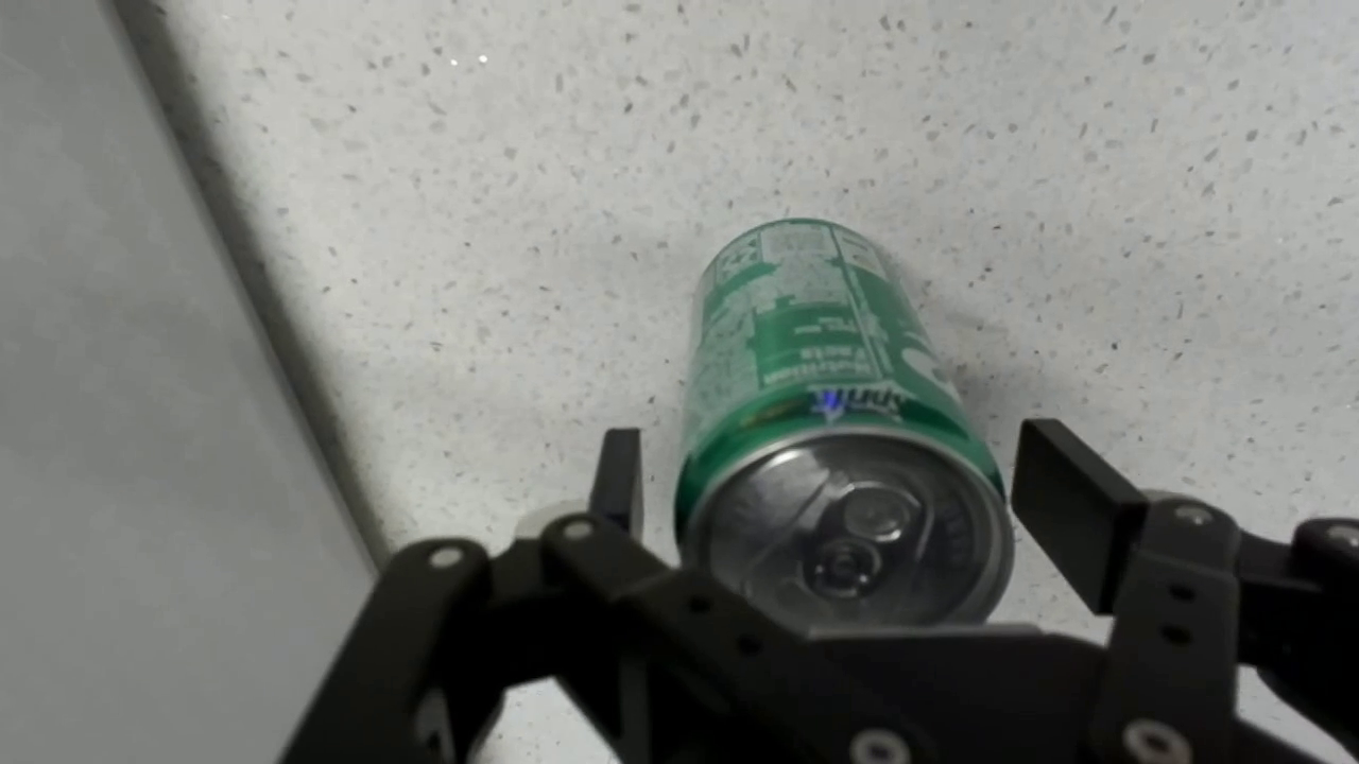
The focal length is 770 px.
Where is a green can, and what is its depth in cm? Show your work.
Location: (842, 518)
Edges: (685, 420), (975, 432)
Span in pixels = √((975 − 685)² + (432 − 420)²) = 290 px
Physical span ≈ 4.9 cm
Distance = focal length × physical span ÷ span in pixels = 770 × 4.9 ÷ 290 = 13.0 cm
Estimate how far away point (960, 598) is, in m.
0.134
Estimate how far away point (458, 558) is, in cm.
10.8
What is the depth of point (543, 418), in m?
0.237
